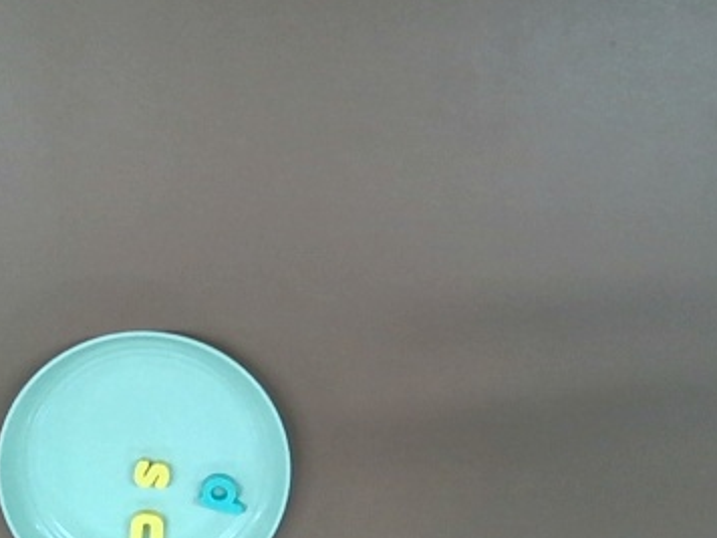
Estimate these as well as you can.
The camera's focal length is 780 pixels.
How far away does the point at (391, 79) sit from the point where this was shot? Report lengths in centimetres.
Roughly 52.7 centimetres from the viewpoint.

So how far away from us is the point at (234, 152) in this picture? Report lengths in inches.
Close to 20.2 inches.

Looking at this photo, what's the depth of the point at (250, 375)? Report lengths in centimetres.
Close to 53.2 centimetres.

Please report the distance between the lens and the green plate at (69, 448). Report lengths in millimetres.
Looks like 510 millimetres.

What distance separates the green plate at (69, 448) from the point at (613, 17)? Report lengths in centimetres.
Straight line: 46.4 centimetres.

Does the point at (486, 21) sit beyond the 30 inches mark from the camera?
No

